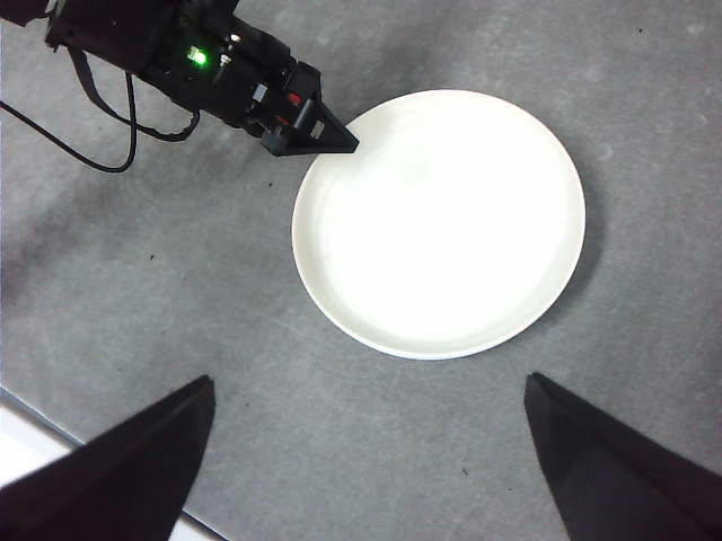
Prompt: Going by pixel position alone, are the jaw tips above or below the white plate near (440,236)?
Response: Below.

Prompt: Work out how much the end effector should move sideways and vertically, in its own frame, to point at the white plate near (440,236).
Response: Right by 5.4 cm, then down by 4.5 cm.

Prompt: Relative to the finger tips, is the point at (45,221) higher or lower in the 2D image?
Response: Higher.

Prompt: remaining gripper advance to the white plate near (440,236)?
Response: 26.8 cm.

